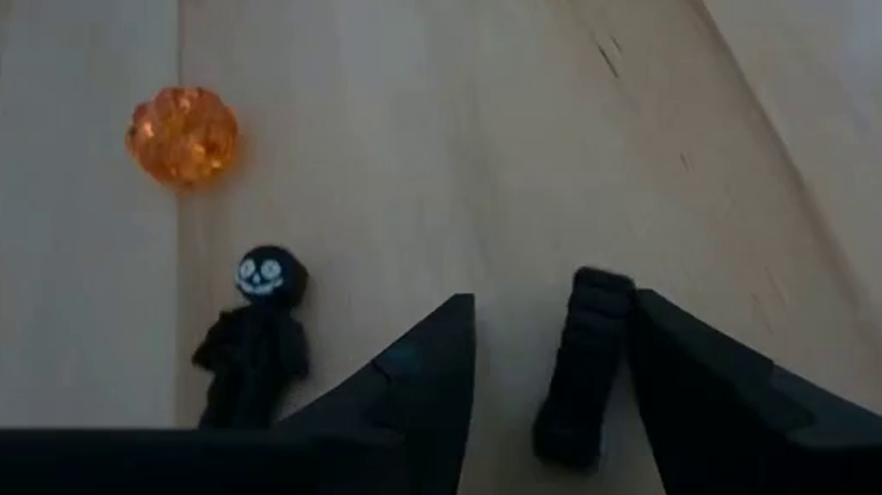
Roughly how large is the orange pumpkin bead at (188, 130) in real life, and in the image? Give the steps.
True span ≈ 2.2 cm
Edge pixels: (144, 171), (221, 102)
Span in pixels = √((221 − 144)² + (171 − 102)²) = 103 px
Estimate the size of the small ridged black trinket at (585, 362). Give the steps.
True span ≈ 3.6 cm
Edge pixels: (559, 465), (609, 271)
Span in pixels = √((609 − 559)² + (465 − 271)²) = 200 px
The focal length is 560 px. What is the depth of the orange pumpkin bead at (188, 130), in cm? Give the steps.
Distance from the camera = focal length × true span / span in pixels = 560 × 2.2 / 103 = 12.0 cm
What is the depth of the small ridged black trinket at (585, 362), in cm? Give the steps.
Distance from the camera = focal length × true span / span in pixels = 560 × 3.6 / 200 = 10.1 cm
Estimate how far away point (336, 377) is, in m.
0.107
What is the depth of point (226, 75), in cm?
13.9
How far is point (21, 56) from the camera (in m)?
0.142
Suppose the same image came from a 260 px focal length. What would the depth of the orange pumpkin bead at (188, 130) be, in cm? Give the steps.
Distance from the camera = focal length × true span / span in pixels = 260 × 2.2 / 103 = 5.6 cm
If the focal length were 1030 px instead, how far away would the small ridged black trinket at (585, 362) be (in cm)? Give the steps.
Distance from the camera = focal length × true span / span in pixels = 1030 × 3.6 / 200 = 18.5 cm
